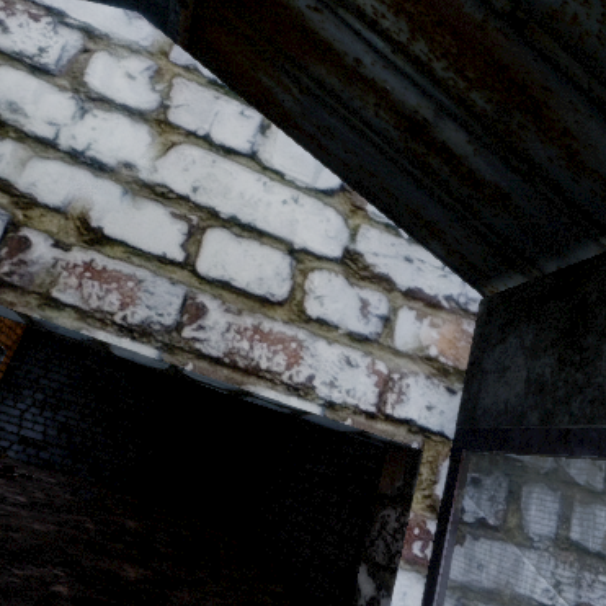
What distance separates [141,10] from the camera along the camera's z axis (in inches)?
79.6

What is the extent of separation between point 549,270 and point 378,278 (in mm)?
629

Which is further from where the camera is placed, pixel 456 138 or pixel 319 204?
pixel 319 204

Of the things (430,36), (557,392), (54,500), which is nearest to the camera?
(430,36)

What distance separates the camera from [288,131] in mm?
2097

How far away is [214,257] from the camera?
6.28 ft

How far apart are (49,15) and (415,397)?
198 cm

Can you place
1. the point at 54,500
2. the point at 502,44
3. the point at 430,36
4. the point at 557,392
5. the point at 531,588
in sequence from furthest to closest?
1. the point at 54,500
2. the point at 531,588
3. the point at 557,392
4. the point at 430,36
5. the point at 502,44

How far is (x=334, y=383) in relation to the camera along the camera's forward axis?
1.94 m

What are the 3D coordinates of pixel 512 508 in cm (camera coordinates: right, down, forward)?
(82, 81, 205)

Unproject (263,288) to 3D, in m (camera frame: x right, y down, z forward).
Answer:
(-0.14, -0.06, 1.94)

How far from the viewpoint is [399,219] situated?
2140mm

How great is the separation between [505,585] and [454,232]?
4.42ft

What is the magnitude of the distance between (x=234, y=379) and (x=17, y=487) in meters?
12.9

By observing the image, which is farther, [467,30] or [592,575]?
[592,575]

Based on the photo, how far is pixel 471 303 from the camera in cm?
221

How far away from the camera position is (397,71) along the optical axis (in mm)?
1562

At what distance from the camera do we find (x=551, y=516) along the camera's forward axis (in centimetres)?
209

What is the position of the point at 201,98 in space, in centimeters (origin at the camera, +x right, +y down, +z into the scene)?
(-39, -80, 204)

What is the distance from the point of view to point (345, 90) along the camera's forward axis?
175 cm

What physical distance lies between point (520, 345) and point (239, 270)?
3.44 ft

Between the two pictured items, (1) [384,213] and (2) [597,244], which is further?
(1) [384,213]

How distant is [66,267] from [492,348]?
1572 mm
